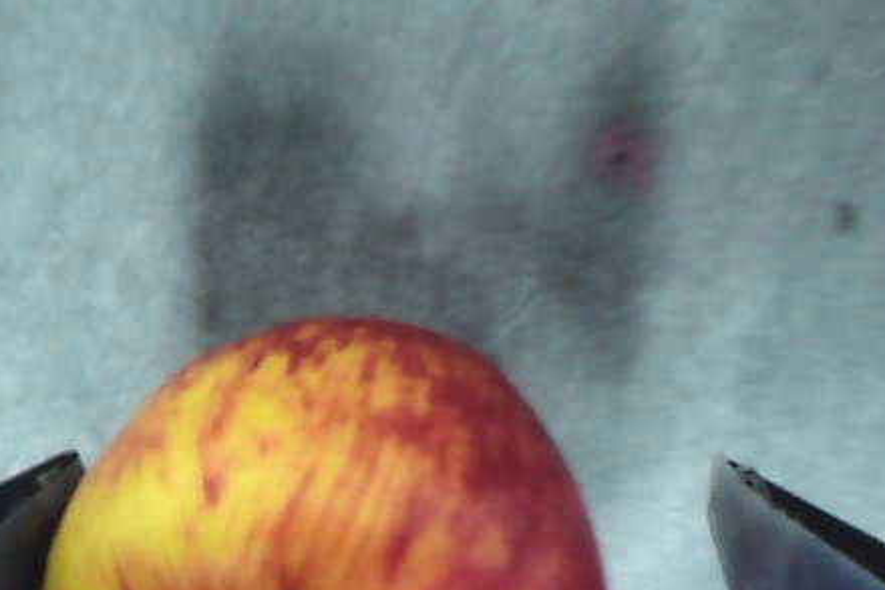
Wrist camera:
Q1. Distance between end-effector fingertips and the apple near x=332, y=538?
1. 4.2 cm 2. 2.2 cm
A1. 1.

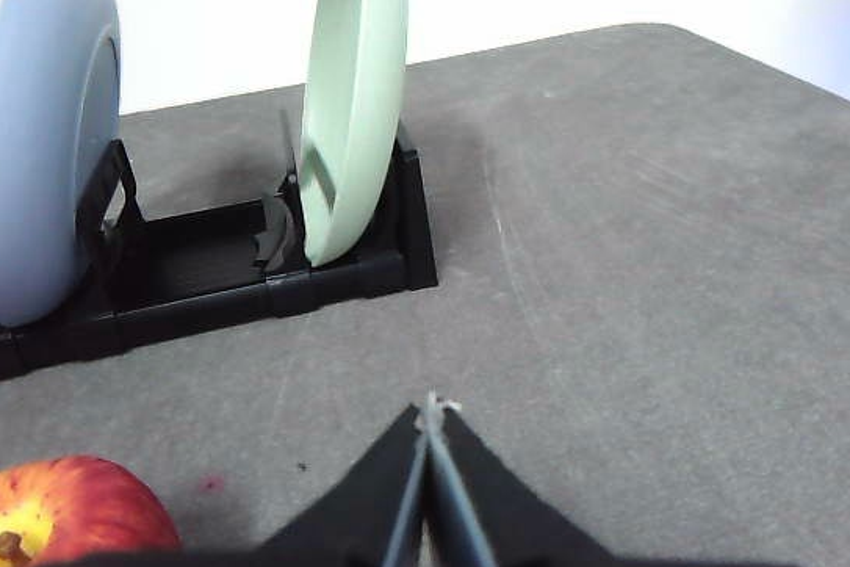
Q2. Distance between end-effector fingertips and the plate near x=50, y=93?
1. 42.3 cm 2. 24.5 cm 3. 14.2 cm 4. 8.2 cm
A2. 2.

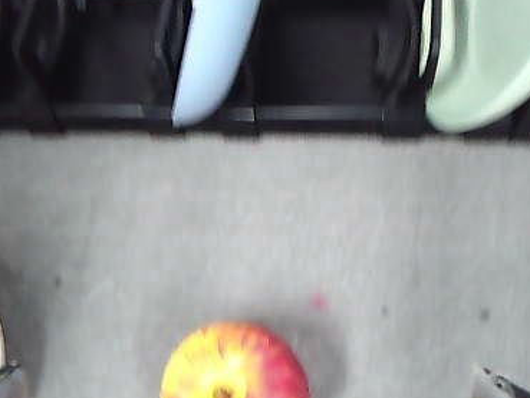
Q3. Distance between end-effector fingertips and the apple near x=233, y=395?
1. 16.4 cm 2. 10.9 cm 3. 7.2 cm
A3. 1.

